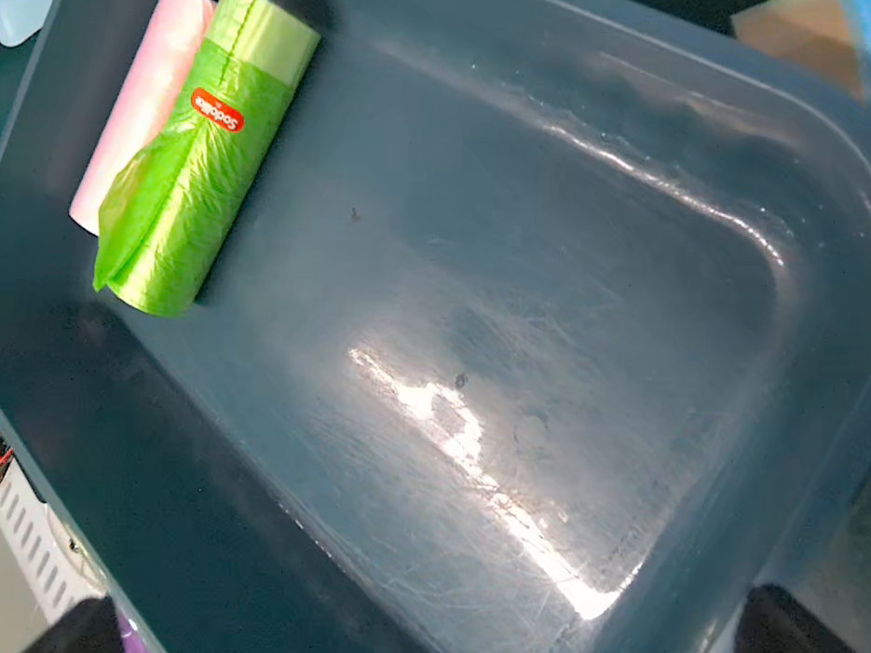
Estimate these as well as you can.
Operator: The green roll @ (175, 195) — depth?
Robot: The green roll @ (175, 195) lies at roughly 28.4 centimetres from the camera.
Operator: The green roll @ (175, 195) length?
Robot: Lengthwise, the green roll @ (175, 195) comes in at around 14.2 centimetres.
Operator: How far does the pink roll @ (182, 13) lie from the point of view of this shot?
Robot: Judging by eye, the pink roll @ (182, 13) is 30.1 centimetres from the camera.
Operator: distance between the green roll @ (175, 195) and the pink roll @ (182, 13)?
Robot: The distance from the green roll @ (175, 195) to the pink roll @ (182, 13) is 8.6 centimetres.
